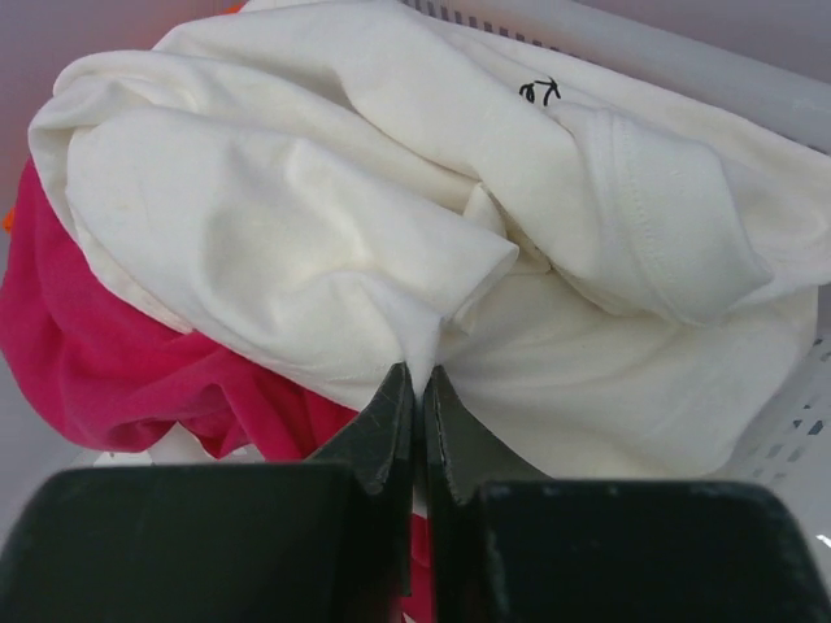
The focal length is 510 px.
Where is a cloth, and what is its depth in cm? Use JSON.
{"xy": [333, 188], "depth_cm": 15.0}
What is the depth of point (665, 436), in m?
0.169
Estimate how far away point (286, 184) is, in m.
0.154
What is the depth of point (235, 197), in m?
0.152
